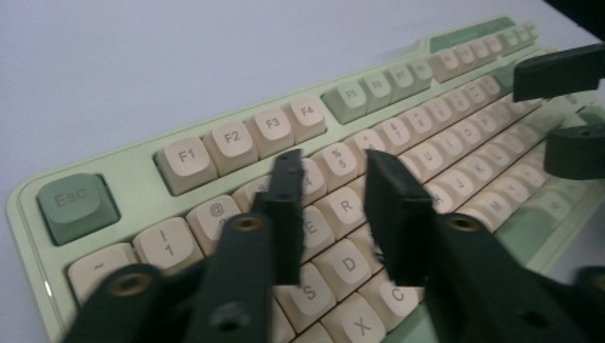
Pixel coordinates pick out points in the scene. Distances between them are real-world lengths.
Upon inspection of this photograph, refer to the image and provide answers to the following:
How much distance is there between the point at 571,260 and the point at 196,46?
0.268 m

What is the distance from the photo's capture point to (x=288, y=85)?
204 millimetres

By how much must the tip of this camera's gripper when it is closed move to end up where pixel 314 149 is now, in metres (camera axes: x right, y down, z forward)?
(-0.004, -0.012, 0.030)

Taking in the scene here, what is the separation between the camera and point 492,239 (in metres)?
0.066

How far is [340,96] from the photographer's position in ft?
0.499

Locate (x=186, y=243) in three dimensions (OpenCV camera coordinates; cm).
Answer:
(-3.8, 2.3, 10.1)

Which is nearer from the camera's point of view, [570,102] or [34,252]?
[34,252]

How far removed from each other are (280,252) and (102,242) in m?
0.064

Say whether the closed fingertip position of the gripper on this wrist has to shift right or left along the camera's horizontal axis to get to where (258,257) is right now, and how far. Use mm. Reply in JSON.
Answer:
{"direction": "left", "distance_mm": 19}

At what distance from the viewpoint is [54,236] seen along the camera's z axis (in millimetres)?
97

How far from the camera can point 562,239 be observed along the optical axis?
0.160 meters

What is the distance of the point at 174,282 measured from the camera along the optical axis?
6.4 cm

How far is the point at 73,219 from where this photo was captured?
0.094 metres

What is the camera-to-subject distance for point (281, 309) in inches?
4.04

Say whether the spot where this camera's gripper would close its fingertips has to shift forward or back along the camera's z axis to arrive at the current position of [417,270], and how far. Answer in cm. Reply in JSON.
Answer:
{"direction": "back", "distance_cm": 3.3}

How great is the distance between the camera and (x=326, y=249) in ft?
0.400

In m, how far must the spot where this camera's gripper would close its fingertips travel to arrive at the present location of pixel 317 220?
0.020

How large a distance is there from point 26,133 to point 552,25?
51.1 cm

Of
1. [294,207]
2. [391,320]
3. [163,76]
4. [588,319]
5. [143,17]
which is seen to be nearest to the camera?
[588,319]

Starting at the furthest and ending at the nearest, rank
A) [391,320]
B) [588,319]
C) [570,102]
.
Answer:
[570,102] > [391,320] > [588,319]

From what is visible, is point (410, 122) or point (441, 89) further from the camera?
point (441, 89)

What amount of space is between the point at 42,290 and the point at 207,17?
19.3 centimetres

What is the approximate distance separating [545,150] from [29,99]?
9.70 inches

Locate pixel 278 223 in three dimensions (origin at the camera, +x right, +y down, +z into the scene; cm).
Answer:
(-0.6, 1.3, 7.7)

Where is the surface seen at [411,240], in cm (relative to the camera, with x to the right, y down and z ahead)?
(2.7, 1.7, 7.7)

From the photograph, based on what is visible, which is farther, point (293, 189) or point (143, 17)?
point (143, 17)

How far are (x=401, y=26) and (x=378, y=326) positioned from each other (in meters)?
0.261
